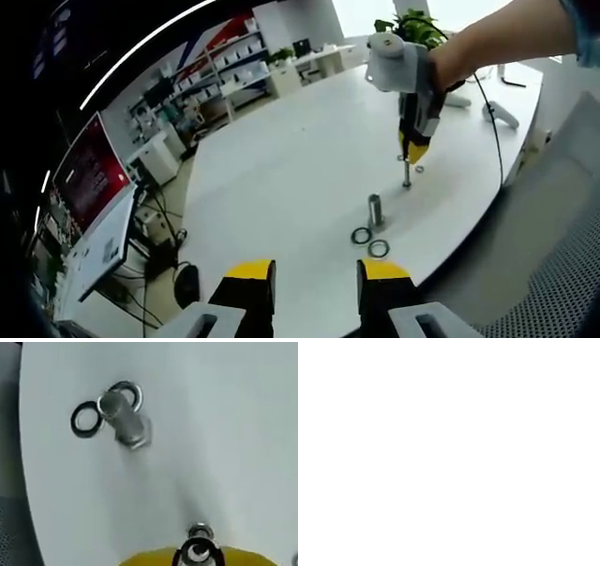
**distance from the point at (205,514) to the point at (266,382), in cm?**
13.1 cm

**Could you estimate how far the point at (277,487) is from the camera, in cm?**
18.1 cm

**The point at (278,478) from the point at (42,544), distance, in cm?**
22.5 cm

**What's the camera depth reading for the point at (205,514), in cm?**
18.9 cm

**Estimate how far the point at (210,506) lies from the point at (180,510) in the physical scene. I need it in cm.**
2.4 cm

